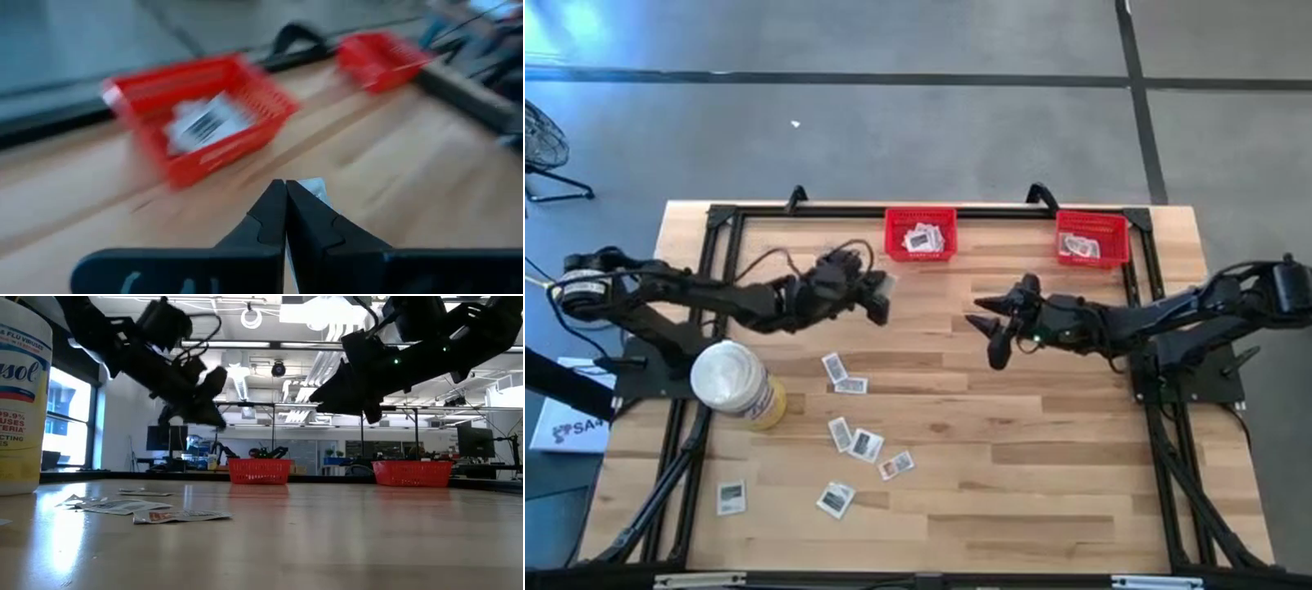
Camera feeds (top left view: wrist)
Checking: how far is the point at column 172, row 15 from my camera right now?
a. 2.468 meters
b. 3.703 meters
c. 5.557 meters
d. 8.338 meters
a
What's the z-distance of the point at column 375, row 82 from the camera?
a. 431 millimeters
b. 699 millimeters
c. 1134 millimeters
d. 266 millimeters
a
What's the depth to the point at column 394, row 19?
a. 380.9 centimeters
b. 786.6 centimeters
a
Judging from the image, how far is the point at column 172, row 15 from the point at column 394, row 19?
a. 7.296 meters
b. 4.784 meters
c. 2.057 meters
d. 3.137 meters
d
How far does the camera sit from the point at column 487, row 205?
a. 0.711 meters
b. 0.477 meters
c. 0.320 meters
c
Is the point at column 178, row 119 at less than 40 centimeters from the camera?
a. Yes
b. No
a
